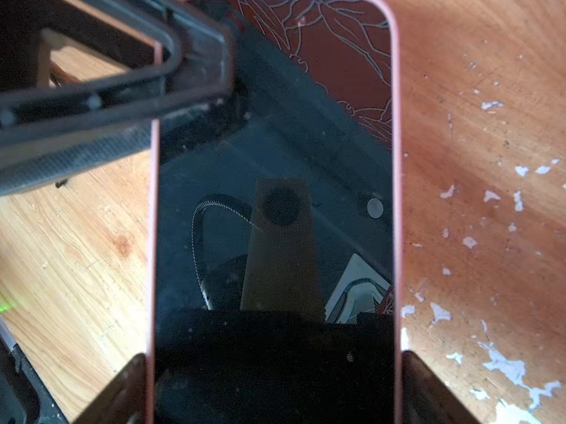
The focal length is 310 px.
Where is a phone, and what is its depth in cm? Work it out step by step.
Pixel: (274, 386)
Edges: (150, 232), (401, 232)
Span in the image = 401 - 150 = 251 px
Physical span ≈ 7.7 cm
Distance = focal length * physical span / span in the image = 310 * 7.7 / 251 = 9.5 cm
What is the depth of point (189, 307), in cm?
9.2
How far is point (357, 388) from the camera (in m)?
0.087
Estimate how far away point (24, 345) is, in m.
0.240
